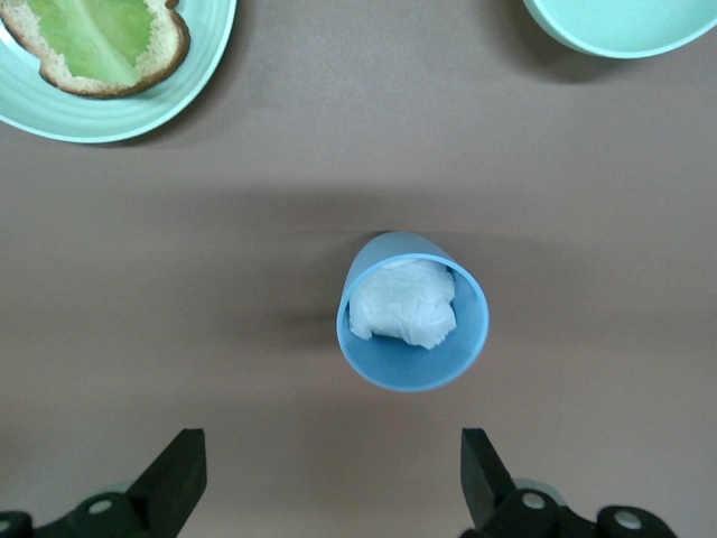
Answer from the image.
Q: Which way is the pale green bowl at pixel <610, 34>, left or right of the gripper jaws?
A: right
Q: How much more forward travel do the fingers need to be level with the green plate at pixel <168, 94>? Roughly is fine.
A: Approximately 0.12 meters.
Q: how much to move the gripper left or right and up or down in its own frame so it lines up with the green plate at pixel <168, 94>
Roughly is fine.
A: It's 0.11 meters left and 0.16 meters up.
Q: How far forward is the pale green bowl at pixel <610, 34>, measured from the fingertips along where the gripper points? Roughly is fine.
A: 0.11 meters in the pointing direction.
